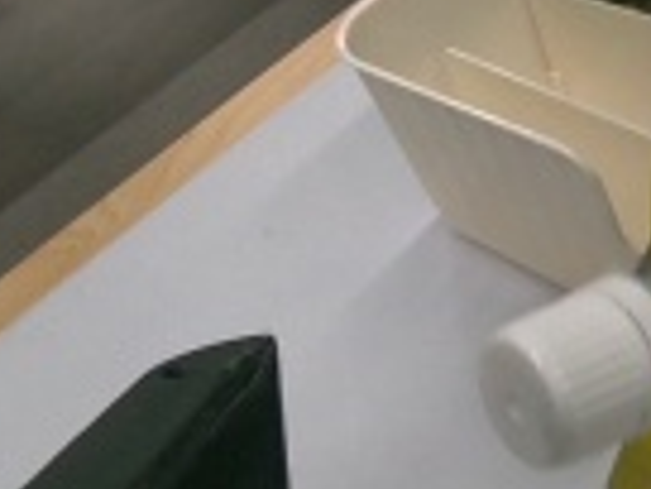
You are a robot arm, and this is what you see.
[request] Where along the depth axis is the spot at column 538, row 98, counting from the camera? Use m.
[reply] 0.350 m
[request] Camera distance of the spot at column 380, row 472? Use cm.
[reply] 34.4 cm
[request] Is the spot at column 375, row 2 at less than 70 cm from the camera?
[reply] yep
